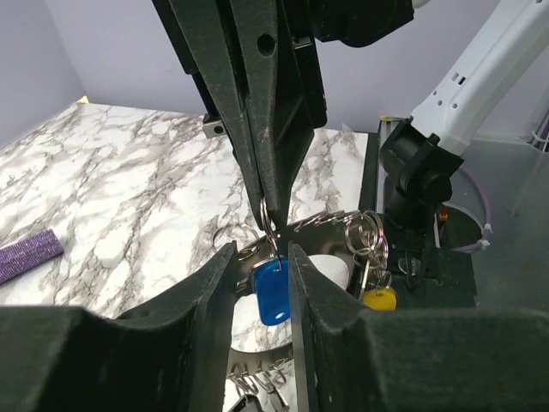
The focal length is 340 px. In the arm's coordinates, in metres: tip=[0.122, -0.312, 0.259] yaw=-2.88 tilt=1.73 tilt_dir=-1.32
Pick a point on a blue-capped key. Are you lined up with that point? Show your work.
Blue-capped key: at (269, 278)
Spot straight below the gripper: (264, 275)
Error right in the image ≈ 0.002 m
Error up in the image ≈ 0.000 m
Image right, in the arm's axes = (cos(yaw), sin(yaw)) = (cos(-2.88), sin(-2.88)) = (-0.966, -0.259)
Image up, in the arm's axes = (-sin(yaw), cos(yaw)) = (0.259, -0.966)
Move = error right × image right + error up × image up = 0.002 × (-0.966, -0.259) + 0.000 × (0.259, -0.966) = (-0.002, -0.001) m
Goal = tip + move = (0.122, -0.312) + (-0.002, -0.001) = (0.120, -0.313) m
Length of the move = √((-0.002)² + (-0.001)²) = 0.002 m
Lined up (within 0.02 m)? 0.002 < 0.02, so yes
